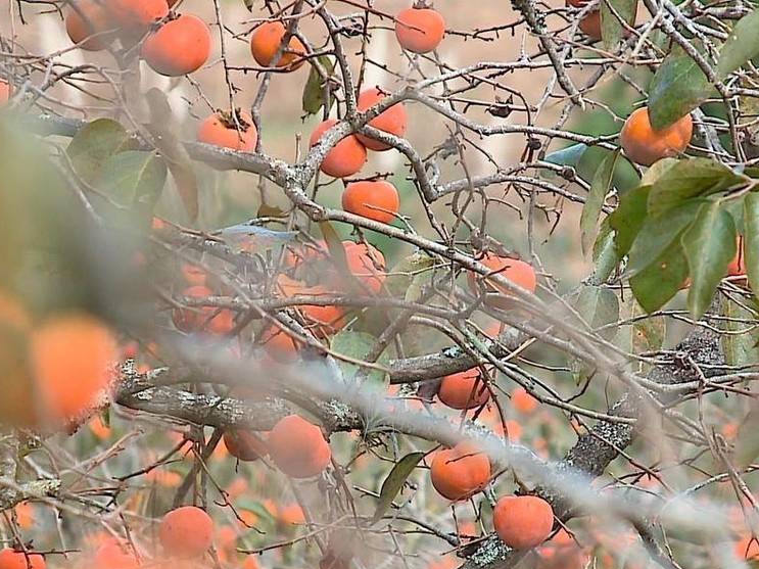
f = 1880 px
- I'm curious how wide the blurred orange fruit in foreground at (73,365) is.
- About 5 cm
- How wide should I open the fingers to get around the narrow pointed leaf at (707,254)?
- About 5 cm
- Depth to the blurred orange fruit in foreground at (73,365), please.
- About 91 cm
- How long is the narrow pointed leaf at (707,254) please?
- About 10 cm
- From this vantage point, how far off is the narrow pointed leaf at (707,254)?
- About 169 cm
